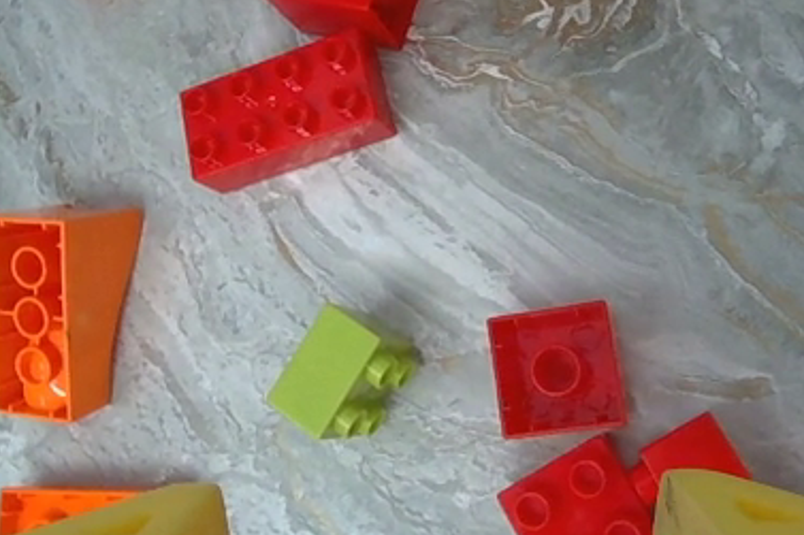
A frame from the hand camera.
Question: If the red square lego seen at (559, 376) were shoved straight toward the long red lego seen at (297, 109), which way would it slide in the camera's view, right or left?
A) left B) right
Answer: A

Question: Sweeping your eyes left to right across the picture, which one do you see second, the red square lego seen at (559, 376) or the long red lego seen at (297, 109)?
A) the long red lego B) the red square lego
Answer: B

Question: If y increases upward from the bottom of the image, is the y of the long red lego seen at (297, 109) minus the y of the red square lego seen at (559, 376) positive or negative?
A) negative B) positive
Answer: B

